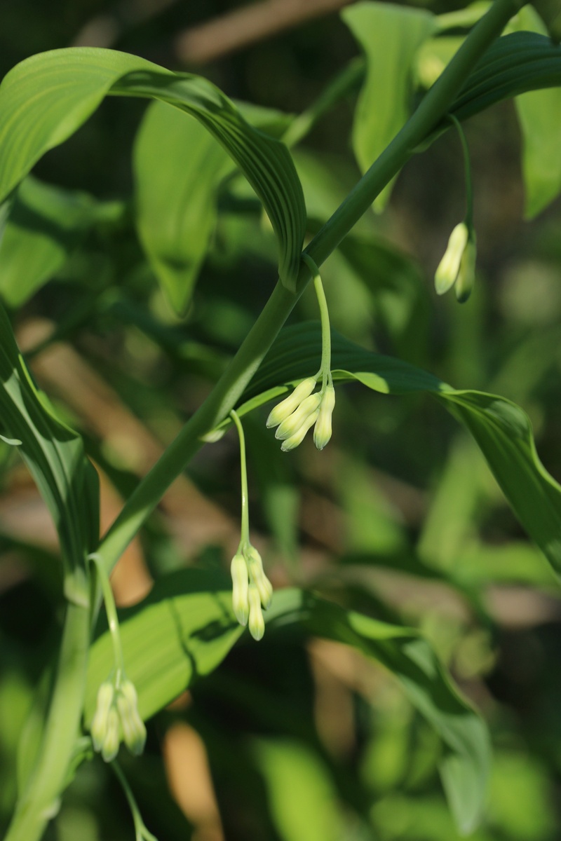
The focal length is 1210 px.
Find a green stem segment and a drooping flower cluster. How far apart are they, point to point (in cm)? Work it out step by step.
Green stem segment: at (243, 484), depth ≈ 23.6 cm
Drooping flower cluster: at (249, 589), depth ≈ 23.2 cm
Difference across the image ≈ 2.0 cm
Depth difference = 23.6 − 23.2 = 0.4 cm
Total distance = √(difference across the image² + depth difference²) = √(2.0² + 0.4²) = 2.0 cm
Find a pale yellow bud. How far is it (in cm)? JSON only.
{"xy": [451, 259], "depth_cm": 23.4}
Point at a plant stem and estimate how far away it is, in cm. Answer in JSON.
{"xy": [324, 324], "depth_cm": 21.7}
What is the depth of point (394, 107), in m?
0.324
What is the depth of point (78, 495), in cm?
25.4
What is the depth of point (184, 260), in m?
0.329
